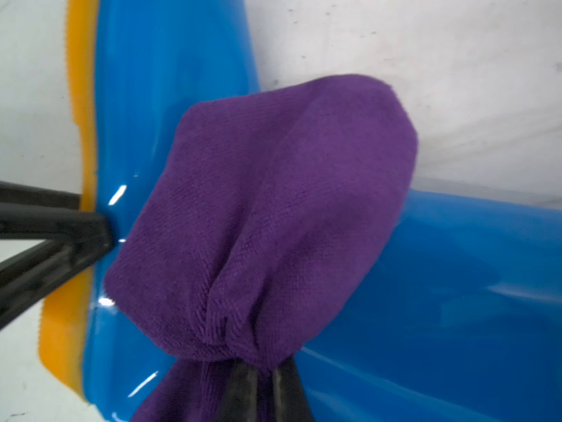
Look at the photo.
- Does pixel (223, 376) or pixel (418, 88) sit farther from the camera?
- Pixel (418, 88)
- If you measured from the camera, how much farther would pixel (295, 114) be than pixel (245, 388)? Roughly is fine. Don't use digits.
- Three centimetres
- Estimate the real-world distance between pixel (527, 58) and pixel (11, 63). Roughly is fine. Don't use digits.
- Thirty-nine centimetres
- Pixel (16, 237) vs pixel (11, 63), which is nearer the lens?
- Pixel (16, 237)
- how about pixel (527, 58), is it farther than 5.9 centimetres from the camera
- Yes
